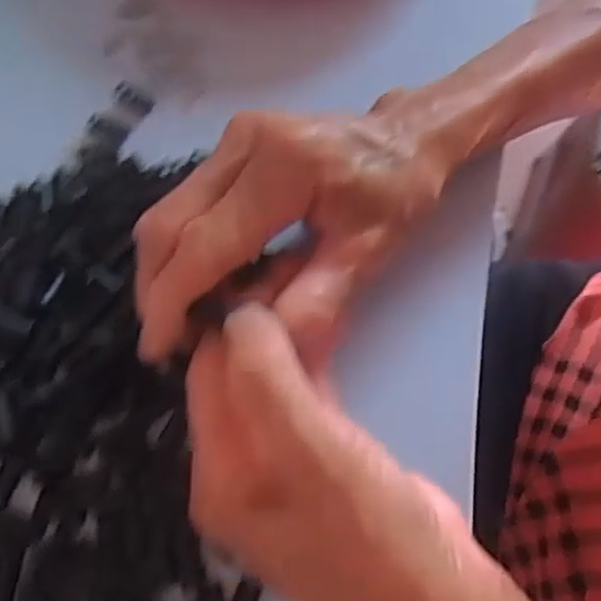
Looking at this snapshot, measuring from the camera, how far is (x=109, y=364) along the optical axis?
0.30 metres

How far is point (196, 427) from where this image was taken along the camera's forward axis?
23.8 cm

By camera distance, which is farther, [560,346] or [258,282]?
[560,346]

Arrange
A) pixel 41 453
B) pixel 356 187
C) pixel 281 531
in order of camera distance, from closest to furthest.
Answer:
pixel 281 531 < pixel 356 187 < pixel 41 453

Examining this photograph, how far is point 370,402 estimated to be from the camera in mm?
307

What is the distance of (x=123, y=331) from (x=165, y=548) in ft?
0.28

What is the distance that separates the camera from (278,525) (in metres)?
0.21

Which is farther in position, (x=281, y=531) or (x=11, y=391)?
(x=11, y=391)

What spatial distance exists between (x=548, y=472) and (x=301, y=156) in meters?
0.23

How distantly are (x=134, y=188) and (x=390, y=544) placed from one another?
0.20 m

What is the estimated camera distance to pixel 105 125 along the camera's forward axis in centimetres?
34.2

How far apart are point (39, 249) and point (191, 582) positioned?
0.15 metres

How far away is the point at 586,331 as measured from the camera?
42.7cm

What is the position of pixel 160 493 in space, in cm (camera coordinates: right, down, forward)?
(-5.3, 7.2, 28.8)

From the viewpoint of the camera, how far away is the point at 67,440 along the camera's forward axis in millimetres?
297

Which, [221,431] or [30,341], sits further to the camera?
[30,341]

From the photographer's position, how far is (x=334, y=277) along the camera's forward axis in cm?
25.0

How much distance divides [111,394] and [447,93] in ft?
0.61

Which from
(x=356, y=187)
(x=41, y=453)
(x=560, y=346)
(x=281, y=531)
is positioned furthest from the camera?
(x=560, y=346)

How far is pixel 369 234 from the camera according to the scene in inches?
9.99

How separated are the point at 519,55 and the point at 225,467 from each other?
215mm

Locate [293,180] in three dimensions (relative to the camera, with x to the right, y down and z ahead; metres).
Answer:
(-0.002, -0.040, 0.236)

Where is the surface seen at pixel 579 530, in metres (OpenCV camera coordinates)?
(0.137, 0.111, 0.358)
